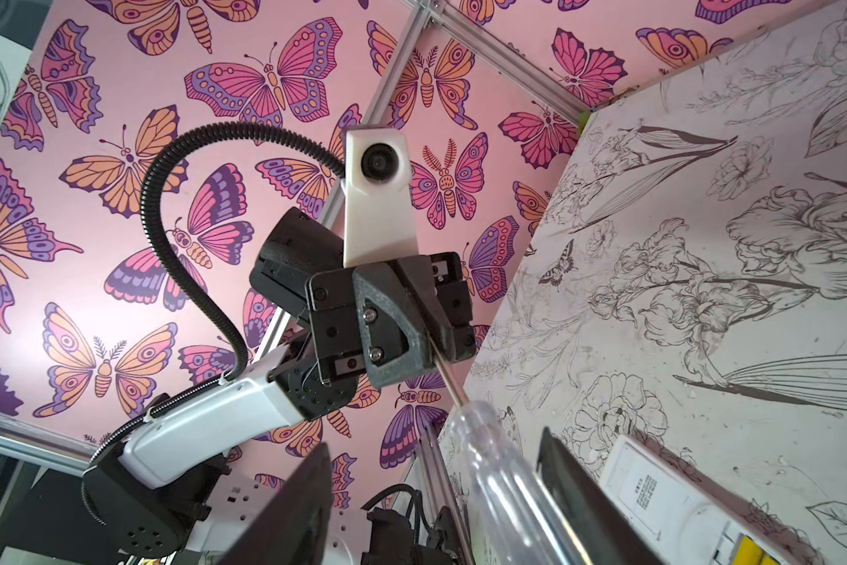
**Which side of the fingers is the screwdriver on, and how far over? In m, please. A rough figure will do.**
0.02 to the right

